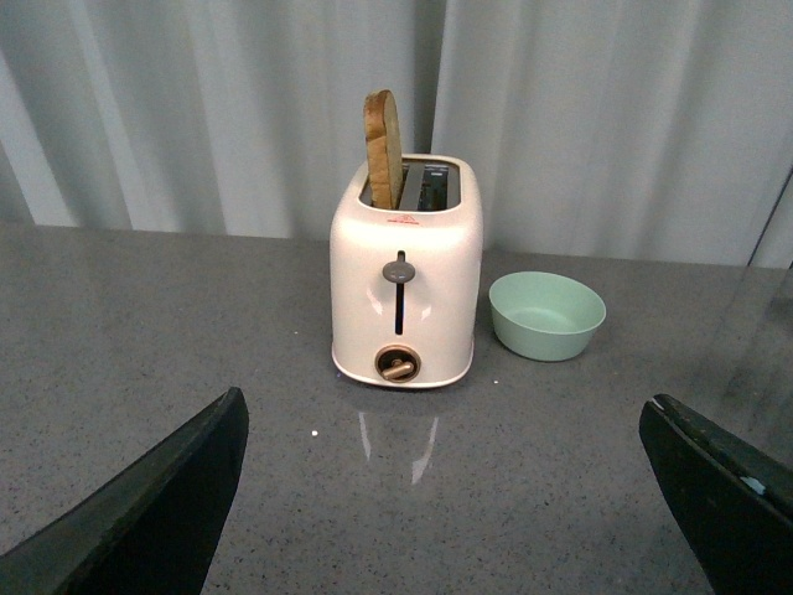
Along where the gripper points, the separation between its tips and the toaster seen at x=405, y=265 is 9.8 in.
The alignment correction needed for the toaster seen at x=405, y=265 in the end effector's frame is 0.1 in to the left and 3.4 in down.
